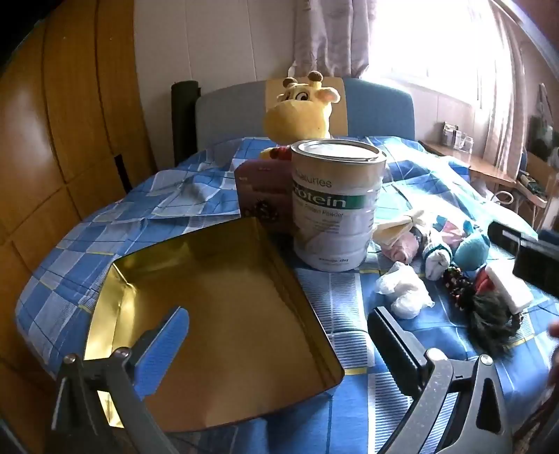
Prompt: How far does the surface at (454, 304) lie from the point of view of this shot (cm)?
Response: 22.2 centimeters

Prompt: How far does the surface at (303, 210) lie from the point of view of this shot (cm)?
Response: 27.2 centimeters

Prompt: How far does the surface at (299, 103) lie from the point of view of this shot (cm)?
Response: 27.1 centimeters

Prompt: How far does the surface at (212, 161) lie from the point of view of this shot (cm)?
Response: 76.6 centimeters

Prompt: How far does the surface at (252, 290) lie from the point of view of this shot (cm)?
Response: 28.4 centimeters

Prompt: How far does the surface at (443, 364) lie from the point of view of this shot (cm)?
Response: 5.2 centimeters

